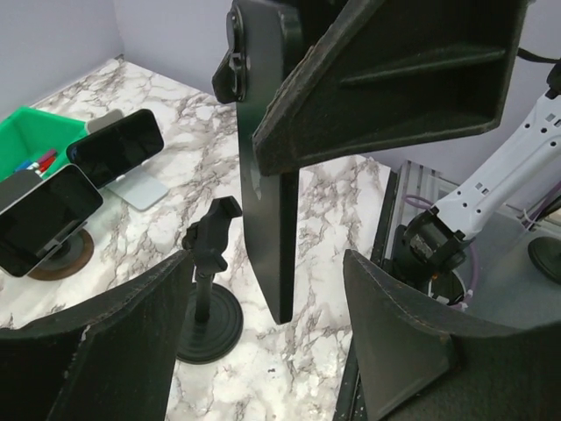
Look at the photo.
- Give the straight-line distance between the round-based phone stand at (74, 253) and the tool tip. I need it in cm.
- 44.6 centimeters
